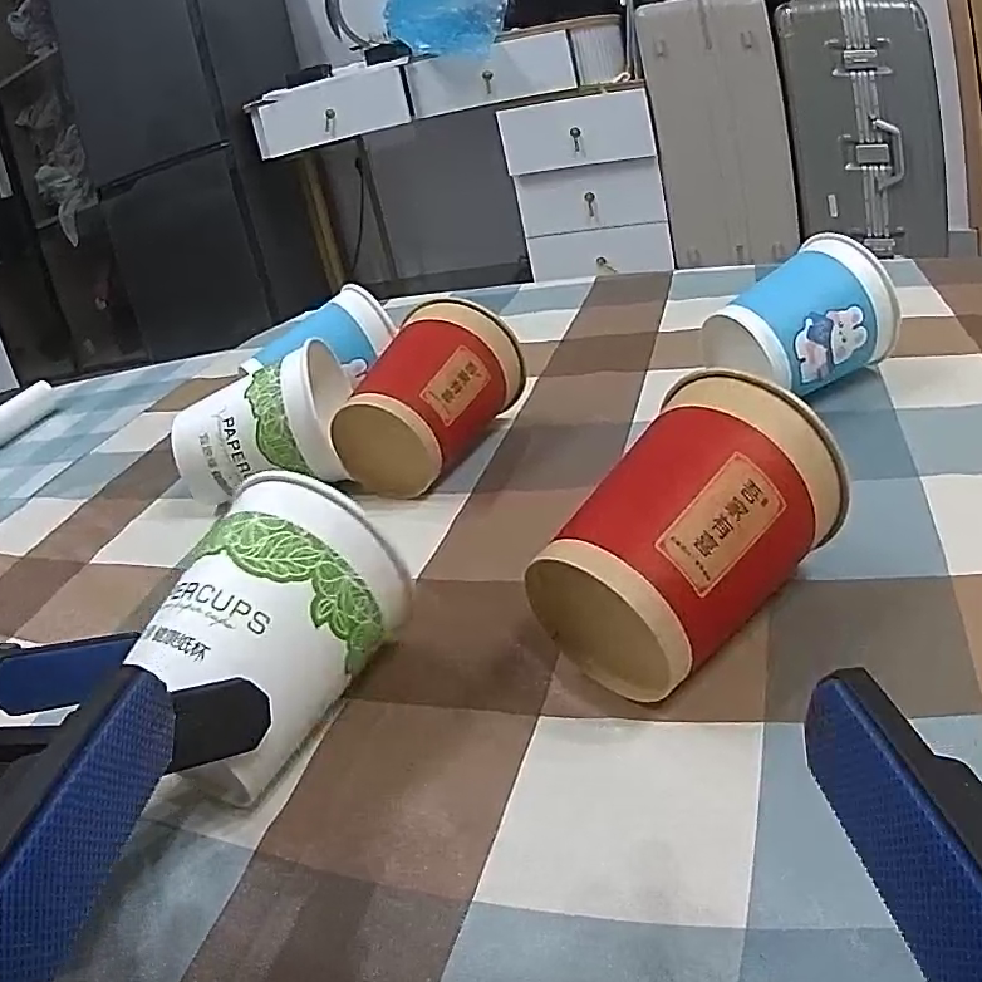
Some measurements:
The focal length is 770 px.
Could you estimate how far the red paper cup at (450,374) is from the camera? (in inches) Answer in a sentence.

From where the picture was taken, the red paper cup at (450,374) is about 13.8 in away.

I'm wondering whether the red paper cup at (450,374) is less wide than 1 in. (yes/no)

no

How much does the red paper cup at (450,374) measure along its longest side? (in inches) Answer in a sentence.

At its longest, the red paper cup at (450,374) measures roughly 4.1 in.

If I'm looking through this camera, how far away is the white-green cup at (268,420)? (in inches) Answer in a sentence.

Seen from the camera, the white-green cup at (268,420) lies at a depth of 13.8 in.

